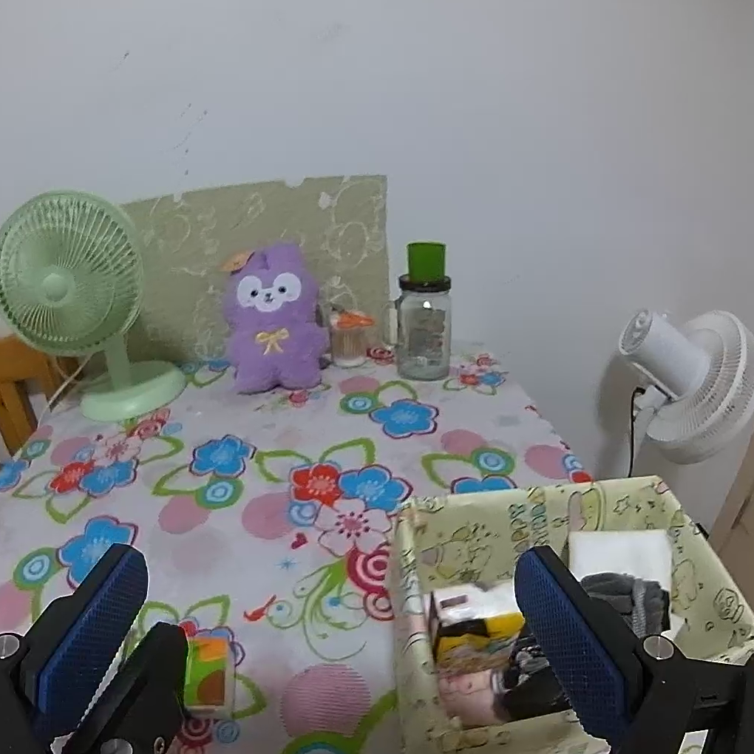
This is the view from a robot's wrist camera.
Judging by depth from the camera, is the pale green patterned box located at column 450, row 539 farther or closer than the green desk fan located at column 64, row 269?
closer
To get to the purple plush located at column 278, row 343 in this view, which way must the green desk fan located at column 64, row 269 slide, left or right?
right
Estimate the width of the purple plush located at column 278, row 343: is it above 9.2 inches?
No
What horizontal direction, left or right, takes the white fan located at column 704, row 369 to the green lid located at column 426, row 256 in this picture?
left
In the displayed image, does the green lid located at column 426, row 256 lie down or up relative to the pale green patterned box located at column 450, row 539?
up
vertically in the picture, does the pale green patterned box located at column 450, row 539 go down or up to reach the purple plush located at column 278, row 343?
up
